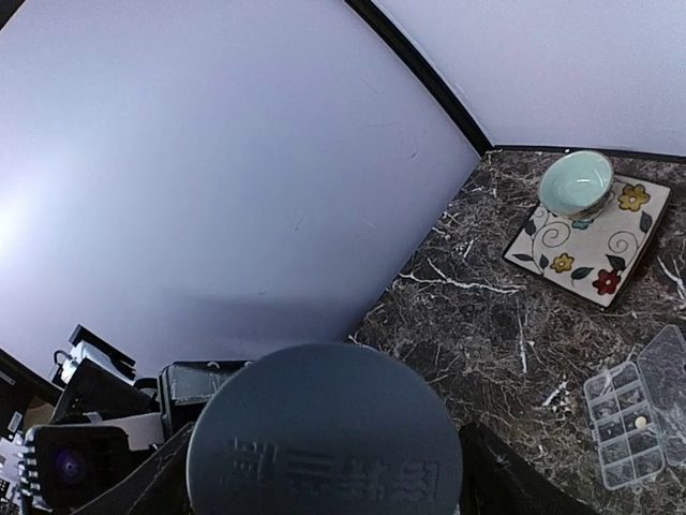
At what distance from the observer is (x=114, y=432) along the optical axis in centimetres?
13.2

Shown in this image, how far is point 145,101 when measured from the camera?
0.54m

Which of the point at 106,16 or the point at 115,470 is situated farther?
the point at 106,16

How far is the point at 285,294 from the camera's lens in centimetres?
71.7

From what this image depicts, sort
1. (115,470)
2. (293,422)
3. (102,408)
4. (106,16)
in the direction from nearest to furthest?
(293,422)
(115,470)
(102,408)
(106,16)

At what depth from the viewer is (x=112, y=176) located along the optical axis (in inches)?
21.70

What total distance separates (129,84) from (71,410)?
1.823ft

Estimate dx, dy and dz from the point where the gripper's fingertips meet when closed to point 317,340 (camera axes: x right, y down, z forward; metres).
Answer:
(-0.033, 0.122, 0.673)

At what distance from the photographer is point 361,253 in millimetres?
758

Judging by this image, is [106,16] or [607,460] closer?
[607,460]

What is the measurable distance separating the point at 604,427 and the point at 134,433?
1.364 feet

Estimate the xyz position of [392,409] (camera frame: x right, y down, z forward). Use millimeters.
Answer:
(11, 29, 66)

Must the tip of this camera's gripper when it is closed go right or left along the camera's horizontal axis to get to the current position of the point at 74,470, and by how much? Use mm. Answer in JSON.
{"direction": "left", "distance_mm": 107}

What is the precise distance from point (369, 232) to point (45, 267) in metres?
0.65

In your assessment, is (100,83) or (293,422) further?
(100,83)

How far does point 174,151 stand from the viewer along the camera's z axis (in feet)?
1.91

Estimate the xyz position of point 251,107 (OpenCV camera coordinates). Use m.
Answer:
(-0.147, -0.271, 0.613)

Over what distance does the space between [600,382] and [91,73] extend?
87.5cm

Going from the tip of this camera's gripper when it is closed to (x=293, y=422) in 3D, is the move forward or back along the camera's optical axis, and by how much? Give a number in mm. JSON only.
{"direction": "back", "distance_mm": 29}

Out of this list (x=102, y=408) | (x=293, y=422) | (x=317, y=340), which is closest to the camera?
(x=293, y=422)

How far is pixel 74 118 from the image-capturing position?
1.640 ft

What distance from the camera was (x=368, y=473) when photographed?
6.1cm

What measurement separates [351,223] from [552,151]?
0.43 meters

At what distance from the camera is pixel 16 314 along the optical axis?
524mm

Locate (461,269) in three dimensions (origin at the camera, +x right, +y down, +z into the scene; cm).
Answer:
(22.2, 2.0, 60.9)

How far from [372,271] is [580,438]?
53.5 centimetres

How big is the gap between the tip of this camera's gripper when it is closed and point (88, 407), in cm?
19.7
